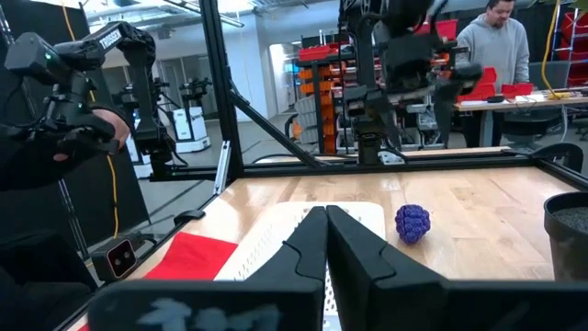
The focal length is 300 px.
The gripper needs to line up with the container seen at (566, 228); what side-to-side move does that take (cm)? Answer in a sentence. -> The arm's lateral step to align the jaws with the container seen at (566, 228) is 23.0 cm to the right.
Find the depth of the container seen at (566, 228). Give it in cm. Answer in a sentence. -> The scene depth at the container seen at (566, 228) is 26.0 cm.
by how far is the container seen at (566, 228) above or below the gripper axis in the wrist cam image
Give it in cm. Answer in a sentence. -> Looking through the wrist camera, the vertical separation between the gripper's forward line and the container seen at (566, 228) is 8.8 cm down.
